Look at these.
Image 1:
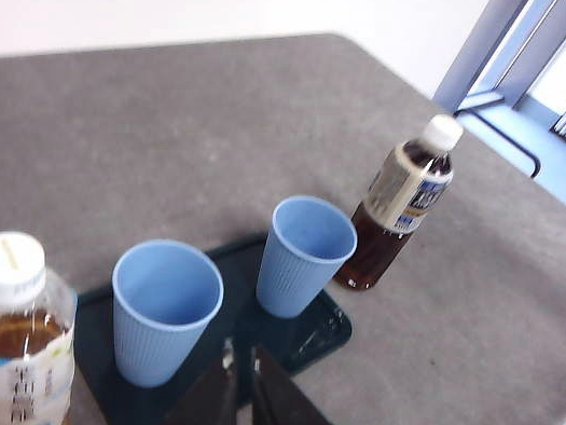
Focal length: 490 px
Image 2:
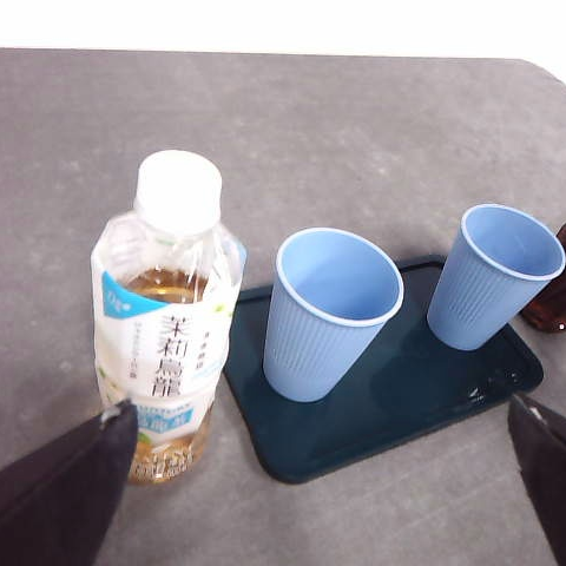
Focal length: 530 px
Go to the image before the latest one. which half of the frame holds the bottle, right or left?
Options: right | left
right
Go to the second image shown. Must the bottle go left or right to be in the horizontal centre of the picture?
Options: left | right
right
